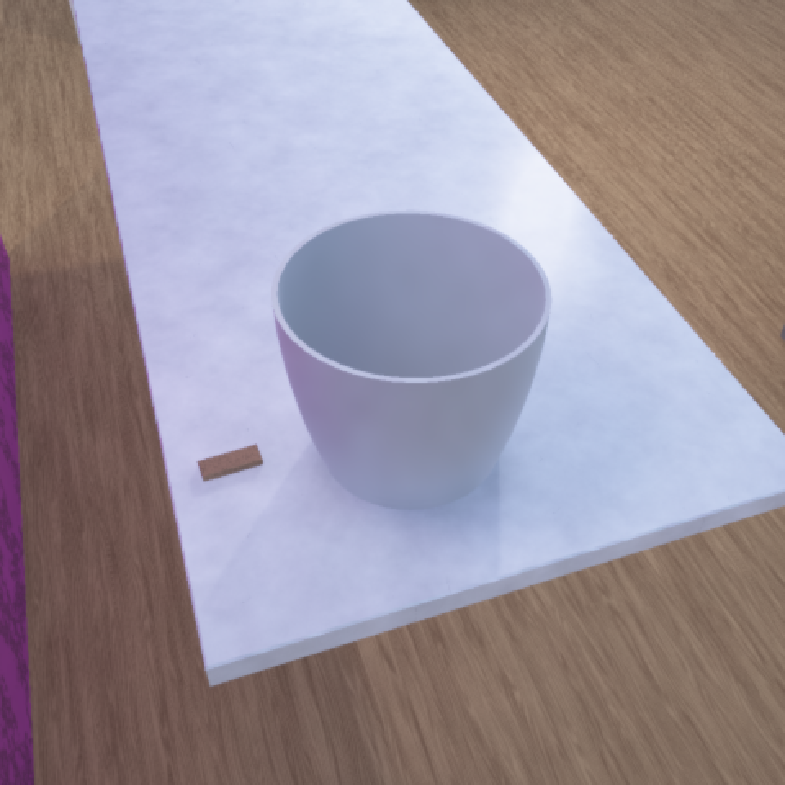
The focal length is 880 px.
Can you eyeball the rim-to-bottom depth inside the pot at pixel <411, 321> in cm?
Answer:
Roughly 18.4 centimetres.
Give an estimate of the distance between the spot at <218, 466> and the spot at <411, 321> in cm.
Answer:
Roughly 23.8 centimetres.
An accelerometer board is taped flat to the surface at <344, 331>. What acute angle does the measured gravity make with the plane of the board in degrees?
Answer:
Roughly 11°.
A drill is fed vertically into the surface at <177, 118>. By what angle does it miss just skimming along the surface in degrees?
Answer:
Roughly 90°.
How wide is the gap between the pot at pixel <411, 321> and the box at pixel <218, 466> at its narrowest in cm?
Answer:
Roughly 5.1 centimetres.
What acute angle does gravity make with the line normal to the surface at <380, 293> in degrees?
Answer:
Roughly 82°.
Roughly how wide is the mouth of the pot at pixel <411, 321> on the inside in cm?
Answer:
Roughly 22.5 centimetres.
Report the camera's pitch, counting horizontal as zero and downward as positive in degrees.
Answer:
Roughly 44°.
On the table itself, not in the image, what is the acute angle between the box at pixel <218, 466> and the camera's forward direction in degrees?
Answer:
Roughly 68°.
